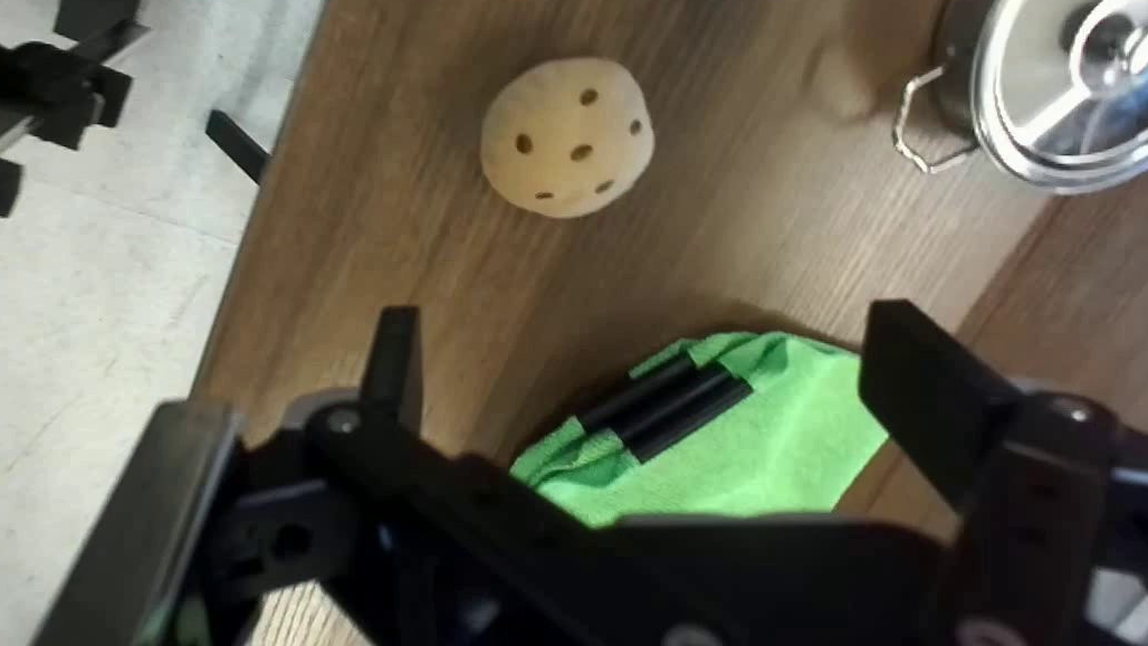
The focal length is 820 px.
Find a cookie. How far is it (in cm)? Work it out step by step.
Pixel: (567, 138)
Edges: (479, 160), (650, 117)
Size in pixels = sqrt((650 - 479)^2 + (160 - 117)^2) = 176 px
Actual size ≈ 5.8 cm
Depth = focal length * actual size / size in pixels = 820 * 5.8 / 176 = 27.0 cm
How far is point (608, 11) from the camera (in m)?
0.268
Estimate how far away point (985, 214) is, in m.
0.324
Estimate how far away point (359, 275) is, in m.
0.295
